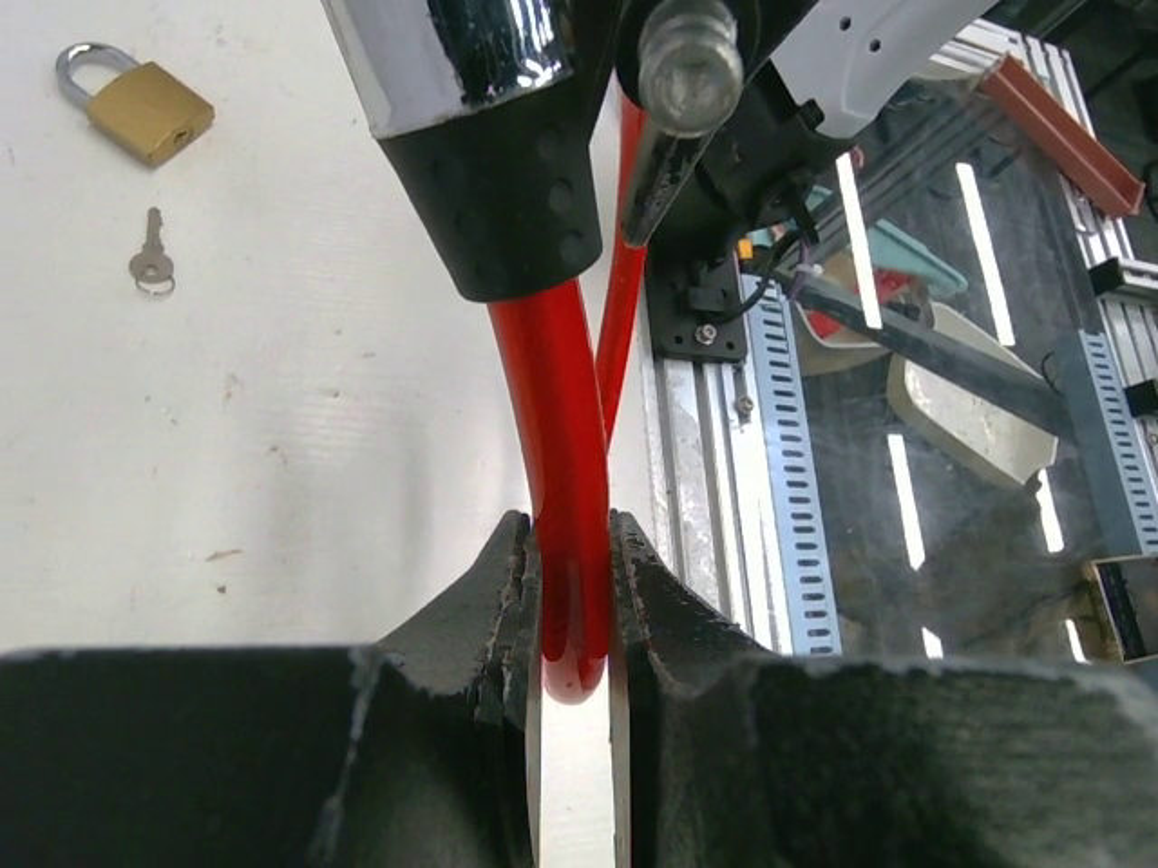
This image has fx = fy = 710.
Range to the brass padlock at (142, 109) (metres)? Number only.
0.371
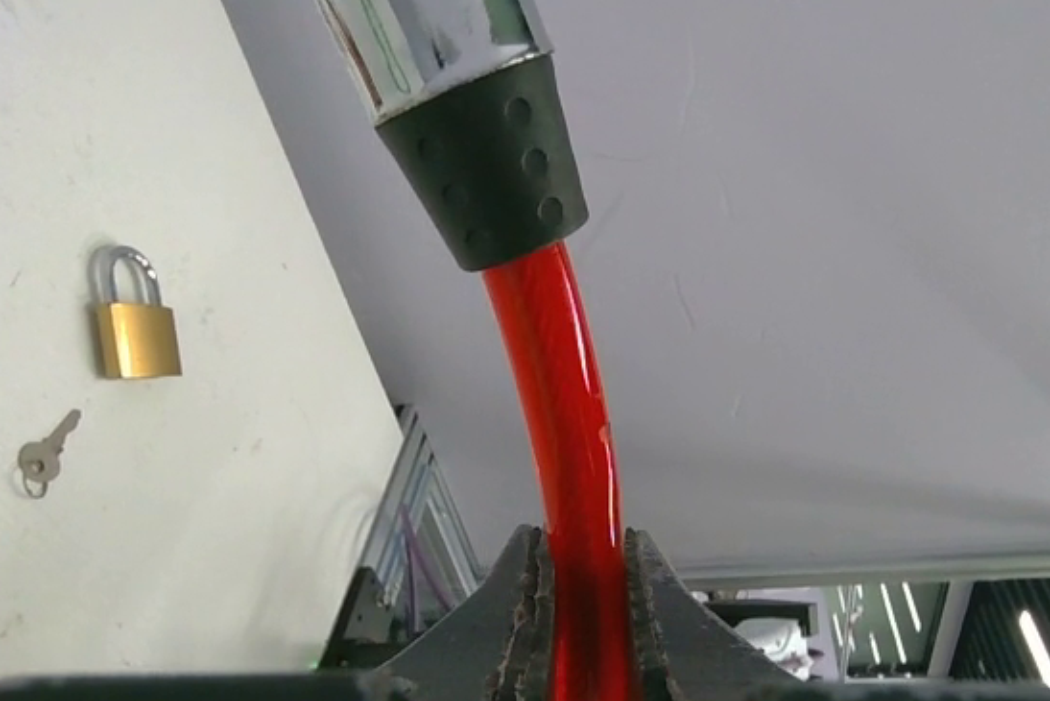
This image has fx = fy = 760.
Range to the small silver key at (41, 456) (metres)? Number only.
0.351
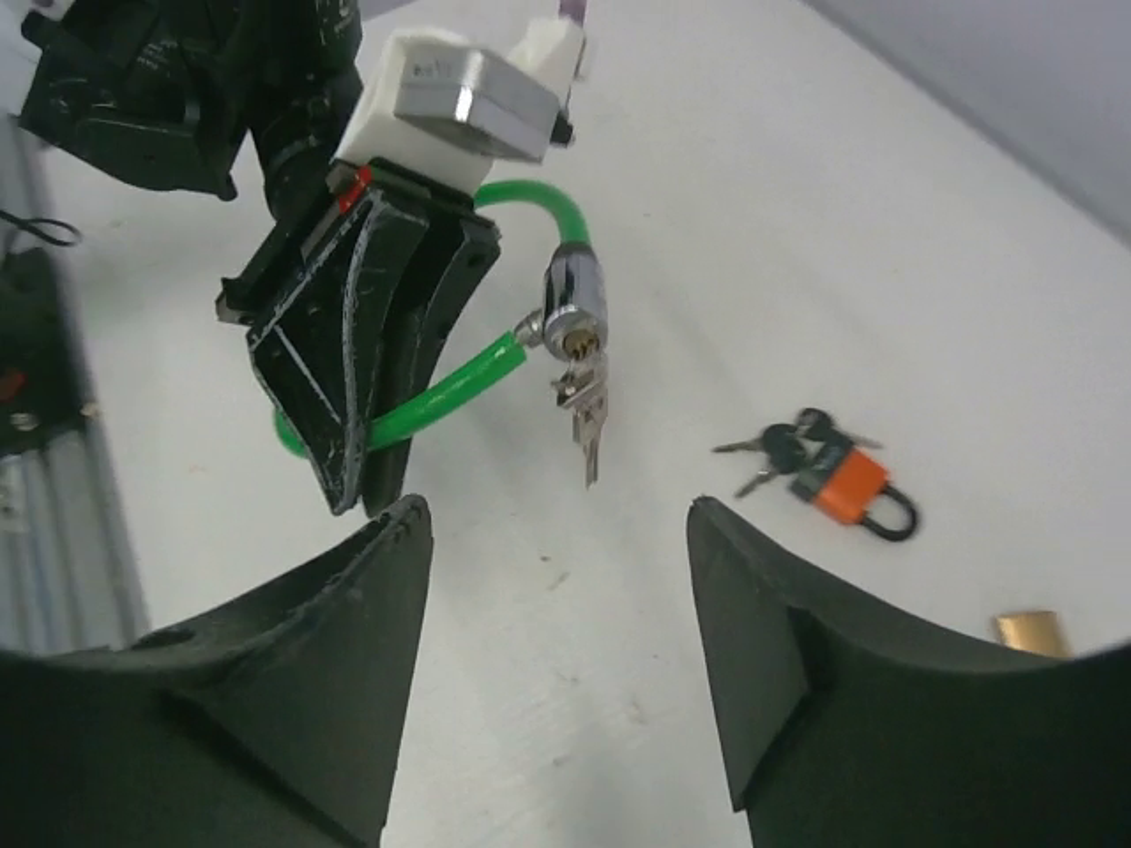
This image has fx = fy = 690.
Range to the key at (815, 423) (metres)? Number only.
0.430
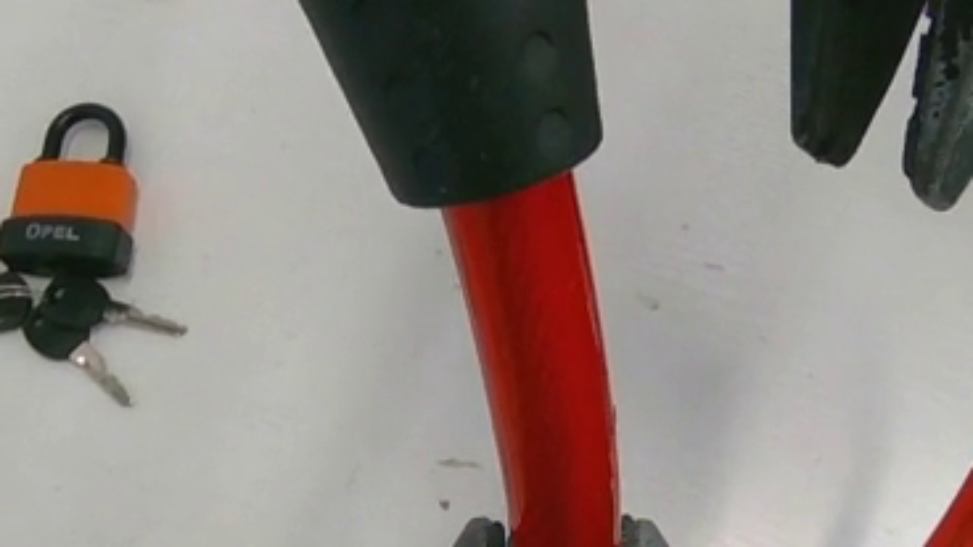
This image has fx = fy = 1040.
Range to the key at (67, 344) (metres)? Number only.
0.396
